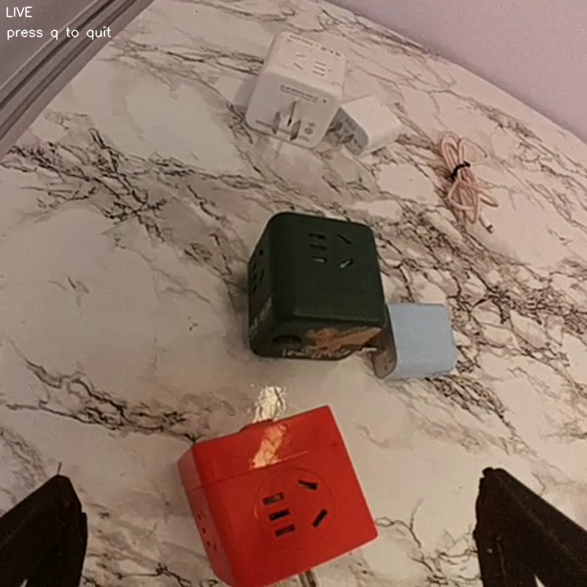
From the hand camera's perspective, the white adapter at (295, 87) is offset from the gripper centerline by 0.067 metres up.
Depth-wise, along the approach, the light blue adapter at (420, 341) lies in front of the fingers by 0.147 metres.
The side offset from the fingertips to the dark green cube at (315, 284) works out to 0.017 metres to the right.
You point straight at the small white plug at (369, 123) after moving 0.068 metres to the right and 0.040 metres up.
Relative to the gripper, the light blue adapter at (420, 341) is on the right.
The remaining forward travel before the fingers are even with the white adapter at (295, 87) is 0.251 metres.
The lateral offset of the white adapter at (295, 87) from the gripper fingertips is 0.012 metres to the right.
